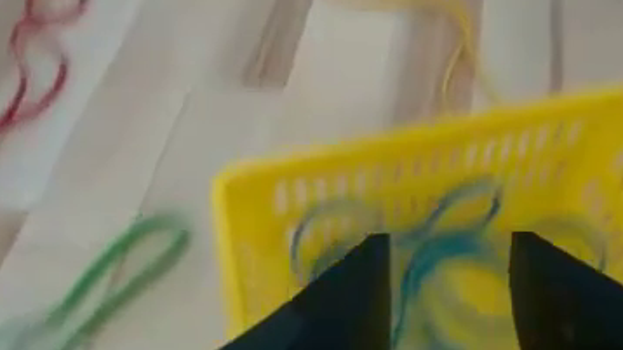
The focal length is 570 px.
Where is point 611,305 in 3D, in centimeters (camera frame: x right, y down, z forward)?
(4.0, 1.7, 7.0)

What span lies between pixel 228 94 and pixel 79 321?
4.52 inches

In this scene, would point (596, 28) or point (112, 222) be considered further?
point (596, 28)

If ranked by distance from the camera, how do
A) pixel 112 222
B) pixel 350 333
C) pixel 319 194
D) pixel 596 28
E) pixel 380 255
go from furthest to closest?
pixel 596 28 > pixel 112 222 > pixel 319 194 > pixel 380 255 > pixel 350 333

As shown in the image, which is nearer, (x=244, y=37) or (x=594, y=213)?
(x=594, y=213)

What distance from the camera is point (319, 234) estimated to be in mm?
216

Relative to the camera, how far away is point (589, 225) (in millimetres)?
216

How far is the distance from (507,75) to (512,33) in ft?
0.10

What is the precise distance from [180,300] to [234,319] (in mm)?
71

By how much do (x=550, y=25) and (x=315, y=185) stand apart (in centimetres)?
17.4

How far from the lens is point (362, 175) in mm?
196

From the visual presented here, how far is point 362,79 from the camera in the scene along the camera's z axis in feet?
0.90

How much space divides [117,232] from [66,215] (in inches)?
0.94

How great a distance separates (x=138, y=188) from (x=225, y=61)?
76 millimetres

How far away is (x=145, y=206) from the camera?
250 millimetres

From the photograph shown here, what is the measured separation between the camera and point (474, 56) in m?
0.28

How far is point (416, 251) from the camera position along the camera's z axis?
22.1 centimetres

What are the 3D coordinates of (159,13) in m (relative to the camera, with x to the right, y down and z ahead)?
(-0.078, -0.085, 0.308)

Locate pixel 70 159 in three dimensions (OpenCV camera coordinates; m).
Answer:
(-0.103, -0.007, 0.266)

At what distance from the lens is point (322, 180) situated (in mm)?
194

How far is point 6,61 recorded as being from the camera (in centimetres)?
29.8

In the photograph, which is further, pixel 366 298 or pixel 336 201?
pixel 336 201

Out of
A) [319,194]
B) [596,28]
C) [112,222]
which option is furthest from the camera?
[596,28]
